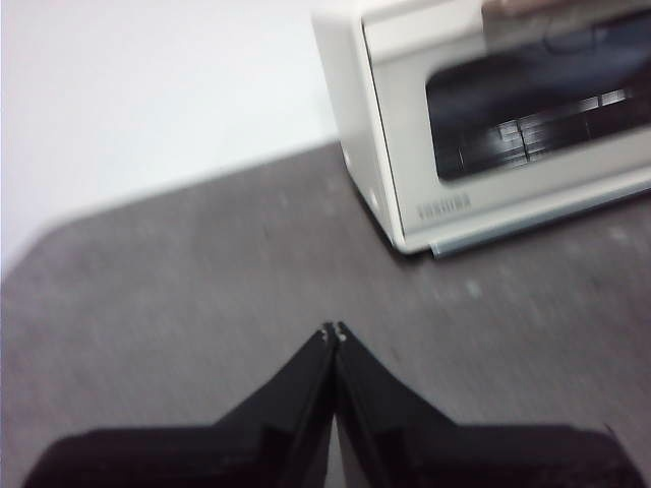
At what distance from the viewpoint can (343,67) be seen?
13.77 inches

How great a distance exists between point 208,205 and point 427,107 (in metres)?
0.41

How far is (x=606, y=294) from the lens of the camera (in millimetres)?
307

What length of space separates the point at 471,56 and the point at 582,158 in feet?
0.41

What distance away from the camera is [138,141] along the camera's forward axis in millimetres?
714

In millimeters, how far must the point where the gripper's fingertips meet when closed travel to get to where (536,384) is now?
184

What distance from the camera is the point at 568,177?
35.9 cm

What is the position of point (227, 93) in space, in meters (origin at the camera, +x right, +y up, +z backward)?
(-0.161, 0.232, -0.706)

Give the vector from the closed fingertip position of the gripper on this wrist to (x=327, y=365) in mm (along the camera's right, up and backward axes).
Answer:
(-2, 2, 19)

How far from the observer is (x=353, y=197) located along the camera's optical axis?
0.54 metres

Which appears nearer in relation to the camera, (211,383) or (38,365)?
(211,383)

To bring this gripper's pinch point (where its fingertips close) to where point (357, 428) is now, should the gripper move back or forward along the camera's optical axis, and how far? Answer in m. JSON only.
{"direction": "back", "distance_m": 0.037}

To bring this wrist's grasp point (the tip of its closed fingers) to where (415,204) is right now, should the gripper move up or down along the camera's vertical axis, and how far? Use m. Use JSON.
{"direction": "up", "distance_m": 0.060}

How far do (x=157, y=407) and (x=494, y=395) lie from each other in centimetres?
22.2

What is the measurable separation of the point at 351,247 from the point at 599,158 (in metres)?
0.22

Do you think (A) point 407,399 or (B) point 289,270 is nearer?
(A) point 407,399

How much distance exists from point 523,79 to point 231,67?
0.49 metres

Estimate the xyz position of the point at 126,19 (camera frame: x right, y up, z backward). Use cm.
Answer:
(-28.4, 31.0, -63.9)

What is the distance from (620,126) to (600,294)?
133 mm

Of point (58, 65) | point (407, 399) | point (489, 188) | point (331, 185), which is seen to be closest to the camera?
point (407, 399)

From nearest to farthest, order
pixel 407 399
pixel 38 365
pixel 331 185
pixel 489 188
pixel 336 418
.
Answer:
pixel 407 399 → pixel 336 418 → pixel 489 188 → pixel 38 365 → pixel 331 185

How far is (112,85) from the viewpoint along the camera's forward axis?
2.203 feet

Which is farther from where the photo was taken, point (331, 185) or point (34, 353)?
point (331, 185)

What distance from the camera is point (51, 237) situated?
694 millimetres

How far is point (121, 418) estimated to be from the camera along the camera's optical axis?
1.048 feet

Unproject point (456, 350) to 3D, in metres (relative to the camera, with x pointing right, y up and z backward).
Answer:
(0.079, -0.068, -0.297)

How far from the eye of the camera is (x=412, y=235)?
0.36m
